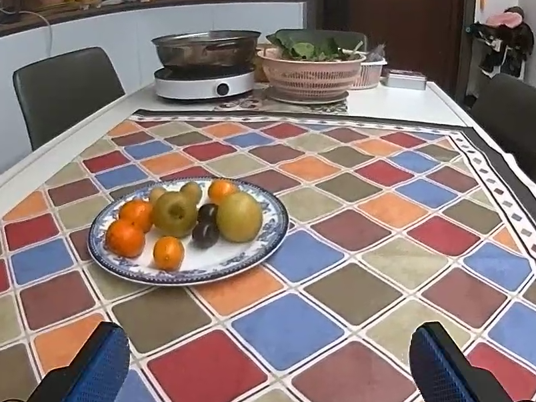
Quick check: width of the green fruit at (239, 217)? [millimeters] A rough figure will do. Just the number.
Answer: 46
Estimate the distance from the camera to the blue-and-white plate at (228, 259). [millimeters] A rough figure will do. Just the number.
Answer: 390
